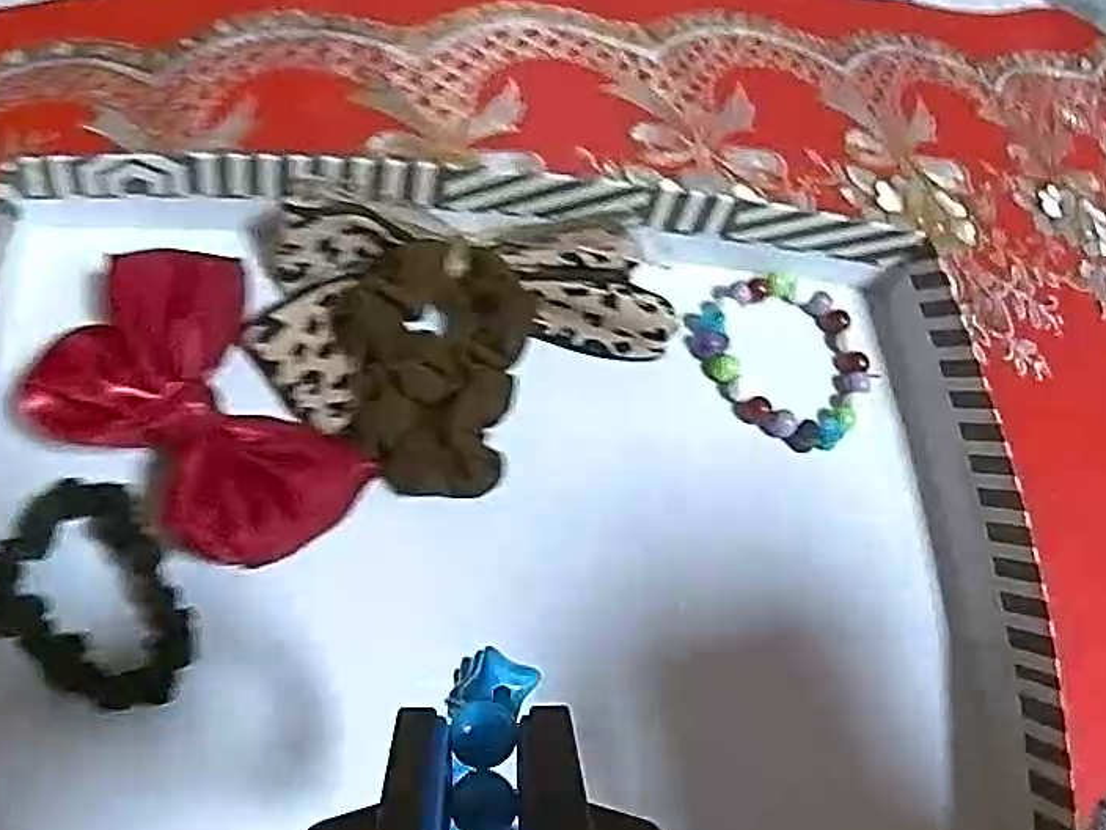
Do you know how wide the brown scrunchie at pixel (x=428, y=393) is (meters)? 0.051 meters
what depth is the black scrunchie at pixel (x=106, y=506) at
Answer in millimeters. 256 millimeters
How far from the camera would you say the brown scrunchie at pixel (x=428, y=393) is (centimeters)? 27.9 centimeters
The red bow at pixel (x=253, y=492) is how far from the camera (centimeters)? 26.4 centimeters
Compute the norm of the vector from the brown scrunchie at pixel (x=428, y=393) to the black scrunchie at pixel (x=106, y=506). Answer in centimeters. 9.8 centimeters
